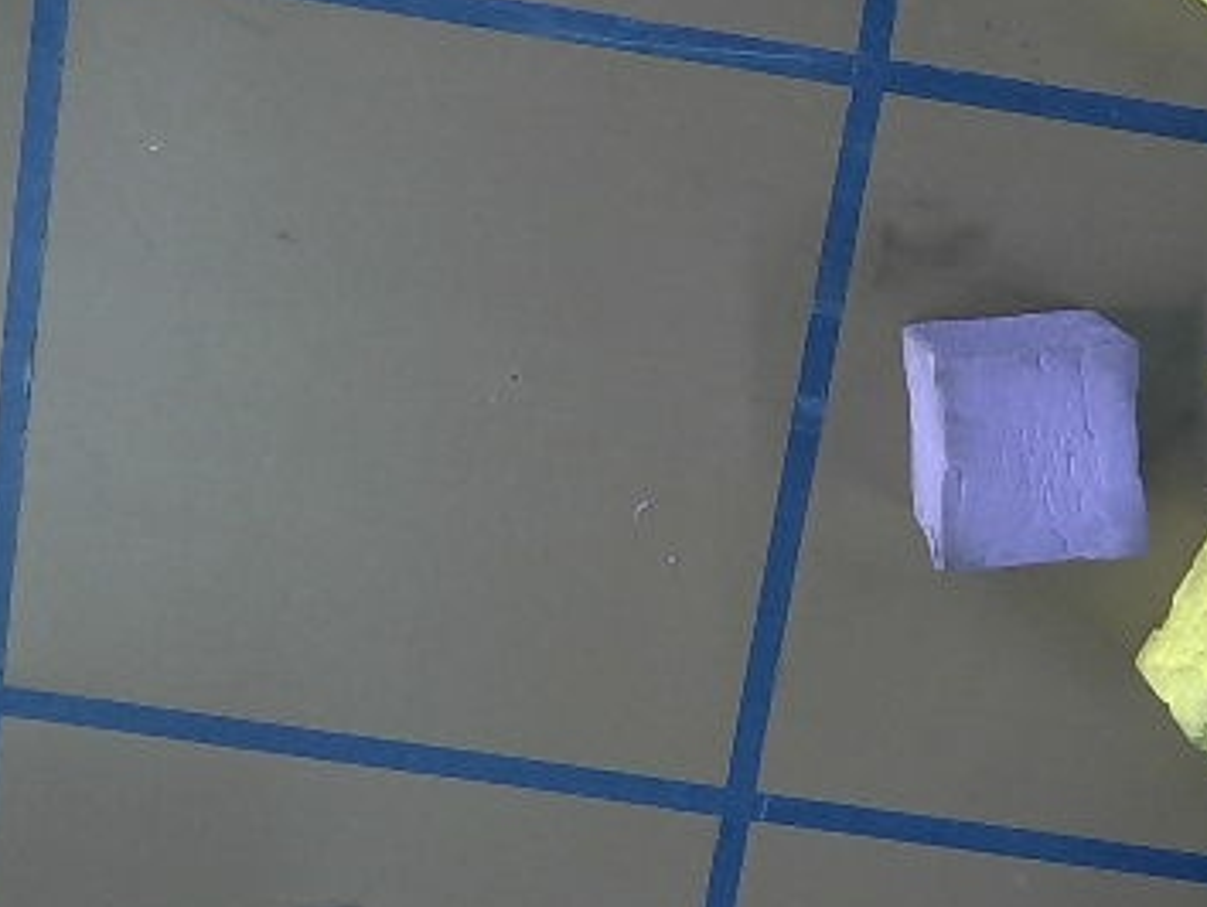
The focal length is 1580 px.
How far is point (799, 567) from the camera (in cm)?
50.4
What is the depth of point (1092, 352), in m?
0.43
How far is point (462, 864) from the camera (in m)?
0.52
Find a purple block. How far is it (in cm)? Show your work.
Position in the image: (1021, 400)
Edge pixels: (911, 448), (1132, 432)
Span in pixels = √((1132 − 911)² + (448 − 432)²) = 222 px
Physical span ≈ 6.3 cm
Distance = focal length × physical span / span in pixels = 1580 × 6.3 / 222 = 44.8 cm
